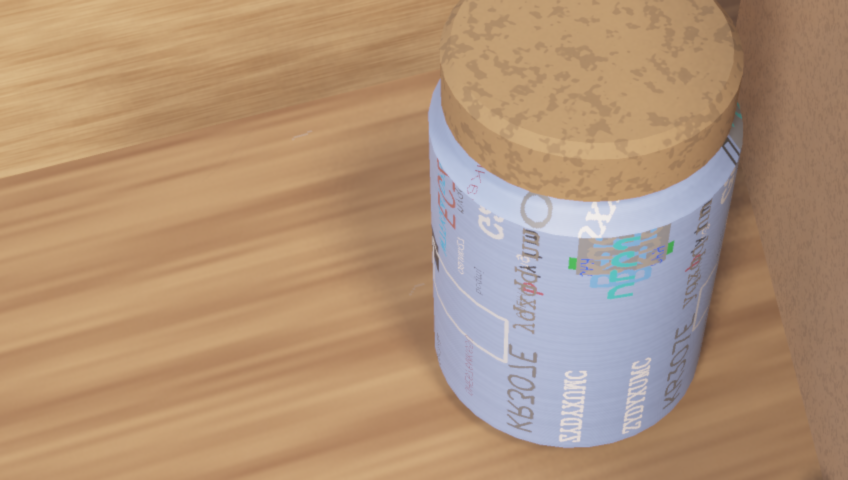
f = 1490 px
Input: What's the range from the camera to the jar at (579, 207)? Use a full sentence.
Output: Along the camera's viewing axis, the jar at (579, 207) is 26.8 cm out.
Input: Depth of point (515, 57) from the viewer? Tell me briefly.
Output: The depth of point (515, 57) is 27.0 cm.
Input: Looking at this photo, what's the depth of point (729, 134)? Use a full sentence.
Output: From the look of it, point (729, 134) is 28.0 cm from the camera.
